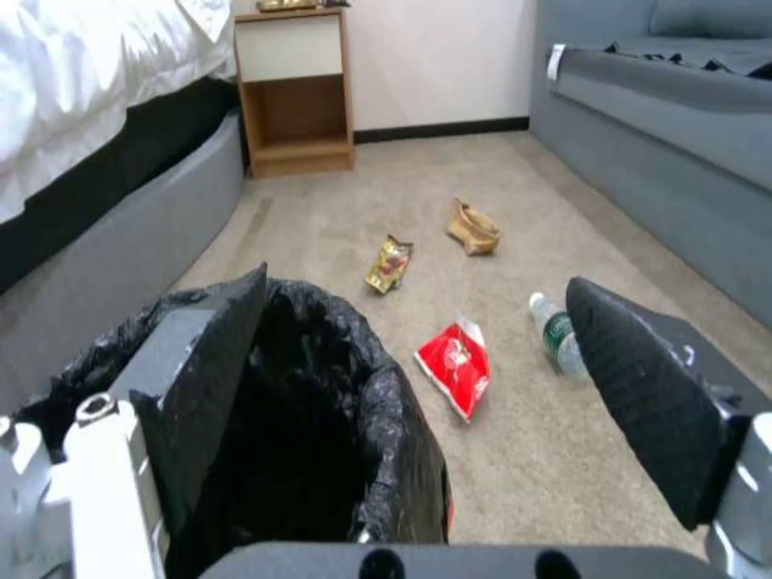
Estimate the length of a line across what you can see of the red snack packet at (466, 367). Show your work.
Actual size: about 9.3 cm
Endpoints: (440, 389), (486, 351)
Size in the image = sqrt((486 - 440)^2 + (389 - 351)^2) = 60 px
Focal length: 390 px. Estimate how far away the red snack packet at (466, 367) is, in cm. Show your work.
Distance = focal length * actual size / size in the image = 390 * 9.3 / 60 = 60.5 cm
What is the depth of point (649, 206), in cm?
99.9
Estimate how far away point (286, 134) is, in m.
1.717
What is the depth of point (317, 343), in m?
0.331
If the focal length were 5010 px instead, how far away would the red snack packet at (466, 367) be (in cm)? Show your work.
Distance = focal length * actual size / size in the image = 5010 * 9.3 / 60 = 776.5 cm
